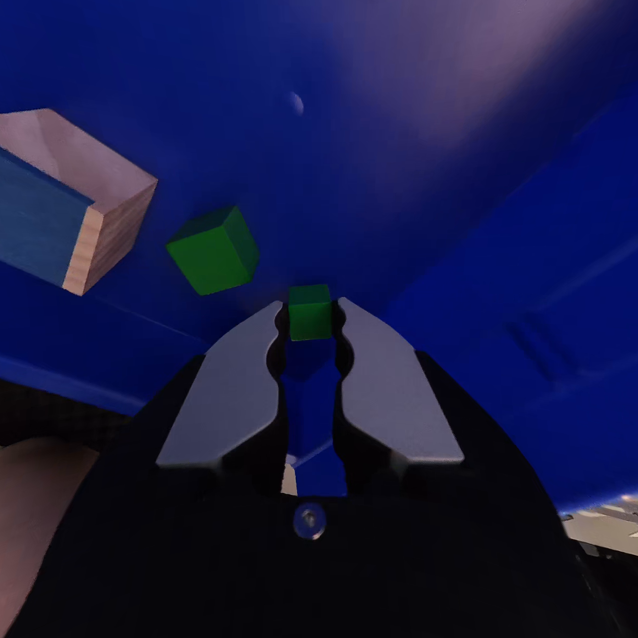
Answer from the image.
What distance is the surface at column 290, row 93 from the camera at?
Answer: 9.8 centimeters
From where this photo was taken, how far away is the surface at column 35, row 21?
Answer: 8.5 centimeters
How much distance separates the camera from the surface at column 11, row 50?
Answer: 8.9 centimeters
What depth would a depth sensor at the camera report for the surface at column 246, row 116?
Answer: 10.2 centimeters
